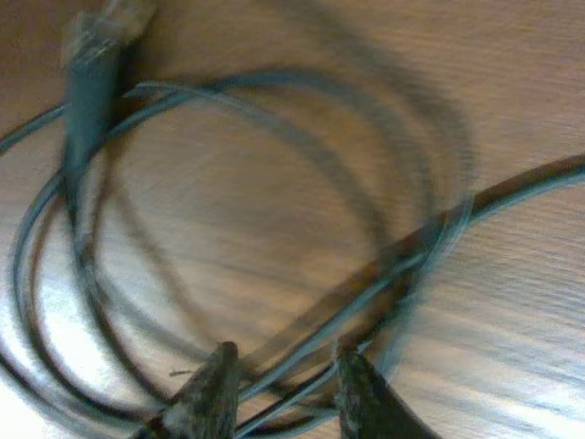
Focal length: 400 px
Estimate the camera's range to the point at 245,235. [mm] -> 139
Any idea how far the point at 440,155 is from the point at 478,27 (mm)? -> 39
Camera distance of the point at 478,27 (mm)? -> 117
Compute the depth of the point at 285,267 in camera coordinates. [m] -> 0.136
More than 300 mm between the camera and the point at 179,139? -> No.
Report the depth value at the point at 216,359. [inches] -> 3.2
